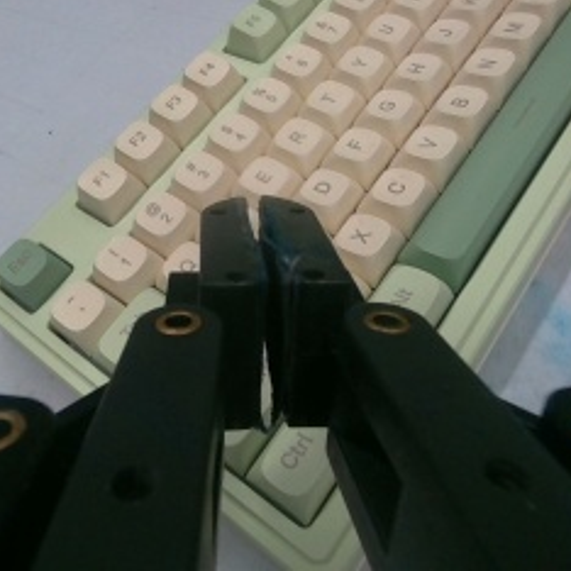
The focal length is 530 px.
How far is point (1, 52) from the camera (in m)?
0.320
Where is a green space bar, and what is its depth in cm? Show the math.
Position in the image: (450, 242)
Opposite edges: (496, 118), (545, 151)
Size in the image = √((545 - 496)² + (151 - 118)²) = 59 px
Real size ≈ 1.7 cm
Distance from the camera = focal length · real size / size in the image = 530 · 1.7 / 59 = 15.3 cm
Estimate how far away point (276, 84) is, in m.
0.182
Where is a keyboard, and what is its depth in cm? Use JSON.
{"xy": [408, 106], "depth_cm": 16.6}
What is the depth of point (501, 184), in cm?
14.5
